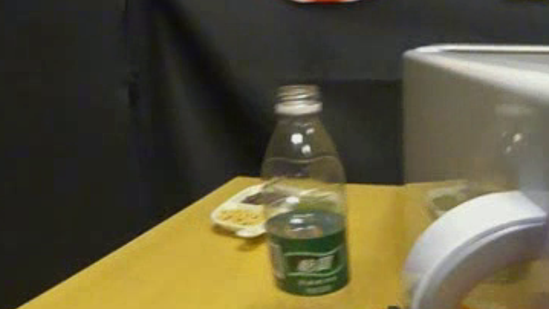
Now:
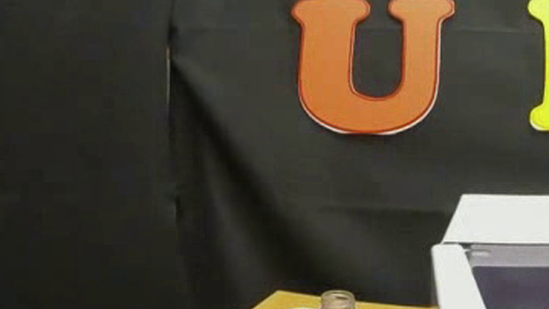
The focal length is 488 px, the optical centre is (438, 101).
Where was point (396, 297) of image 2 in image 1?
[363, 174]
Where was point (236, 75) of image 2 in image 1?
out of view
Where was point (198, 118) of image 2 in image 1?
[156, 0]
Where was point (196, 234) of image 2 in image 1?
[152, 123]
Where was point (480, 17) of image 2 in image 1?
out of view
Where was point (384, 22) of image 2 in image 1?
out of view
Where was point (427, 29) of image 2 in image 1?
out of view
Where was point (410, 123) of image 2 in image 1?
out of view
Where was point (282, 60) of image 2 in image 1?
out of view
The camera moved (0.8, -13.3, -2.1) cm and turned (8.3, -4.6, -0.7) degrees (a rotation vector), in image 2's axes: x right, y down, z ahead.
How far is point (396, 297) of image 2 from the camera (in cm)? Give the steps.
In image 1: (363, 174)
Lens distortion: too large to triangulate
Estimated depth ≈ 79.7 cm
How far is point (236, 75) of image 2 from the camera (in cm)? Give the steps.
In image 1: out of view, so can't triangulate
Estimated depth ≈ 83.3 cm
